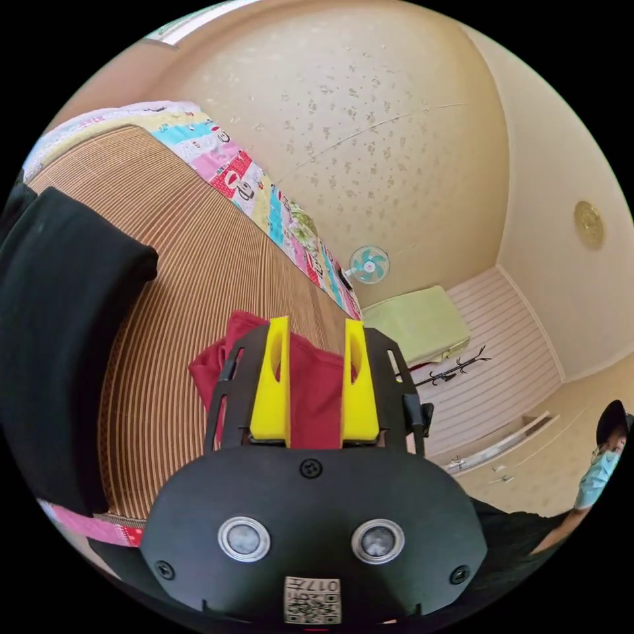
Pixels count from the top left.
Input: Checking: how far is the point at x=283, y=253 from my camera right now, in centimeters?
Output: 78.1cm.
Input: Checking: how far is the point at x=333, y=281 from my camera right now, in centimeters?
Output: 135.3cm.
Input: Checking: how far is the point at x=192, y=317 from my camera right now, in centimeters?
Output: 29.1cm.
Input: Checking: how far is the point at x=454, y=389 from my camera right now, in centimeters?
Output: 202.8cm.
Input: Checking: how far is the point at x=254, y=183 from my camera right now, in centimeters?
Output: 81.0cm.
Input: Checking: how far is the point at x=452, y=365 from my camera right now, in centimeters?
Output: 210.5cm.
